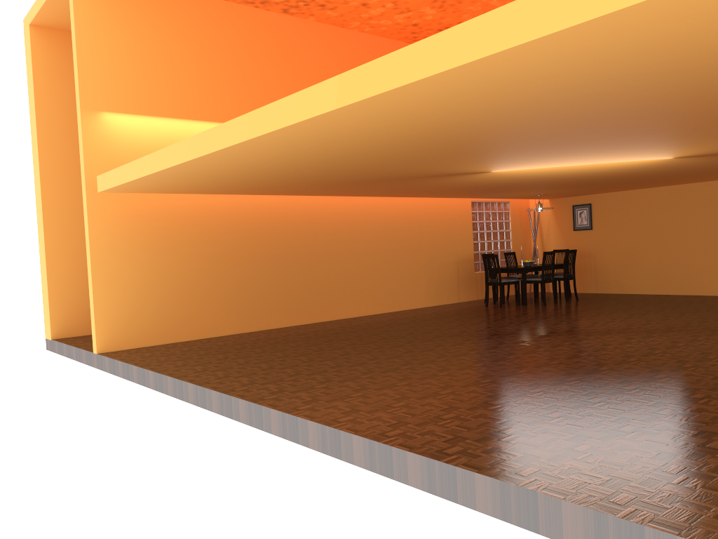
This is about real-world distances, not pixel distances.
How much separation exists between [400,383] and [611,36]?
2814 mm

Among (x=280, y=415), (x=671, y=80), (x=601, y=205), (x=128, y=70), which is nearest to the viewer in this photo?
(x=671, y=80)

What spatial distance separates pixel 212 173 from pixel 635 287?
767 centimetres

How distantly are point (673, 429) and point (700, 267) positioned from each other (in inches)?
291

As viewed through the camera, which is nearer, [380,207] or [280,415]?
[280,415]

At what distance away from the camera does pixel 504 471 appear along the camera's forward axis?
8.69 feet

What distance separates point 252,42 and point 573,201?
6.26 metres

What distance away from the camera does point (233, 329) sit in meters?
7.85

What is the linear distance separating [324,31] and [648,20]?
23.7ft

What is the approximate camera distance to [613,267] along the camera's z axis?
34.6 ft

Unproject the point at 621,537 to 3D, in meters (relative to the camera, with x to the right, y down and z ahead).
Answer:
(0.91, 0.93, 2.15)

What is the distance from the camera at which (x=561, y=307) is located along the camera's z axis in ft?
29.0

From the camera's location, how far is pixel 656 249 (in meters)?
9.97

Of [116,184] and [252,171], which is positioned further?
[116,184]

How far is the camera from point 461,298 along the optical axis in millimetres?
10541

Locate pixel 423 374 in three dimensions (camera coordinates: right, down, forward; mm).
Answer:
(496, 801, 4752)

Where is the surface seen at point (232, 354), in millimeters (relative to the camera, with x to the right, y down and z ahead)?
(-1275, 851, 6264)

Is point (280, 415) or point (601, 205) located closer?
point (280, 415)

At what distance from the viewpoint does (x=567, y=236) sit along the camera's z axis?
11.2 m

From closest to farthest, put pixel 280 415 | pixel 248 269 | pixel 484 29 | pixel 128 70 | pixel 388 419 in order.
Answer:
pixel 484 29 → pixel 388 419 → pixel 280 415 → pixel 128 70 → pixel 248 269

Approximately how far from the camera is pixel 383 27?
9.07 meters

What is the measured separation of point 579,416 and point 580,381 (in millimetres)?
887

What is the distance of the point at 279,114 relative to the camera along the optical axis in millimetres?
3665
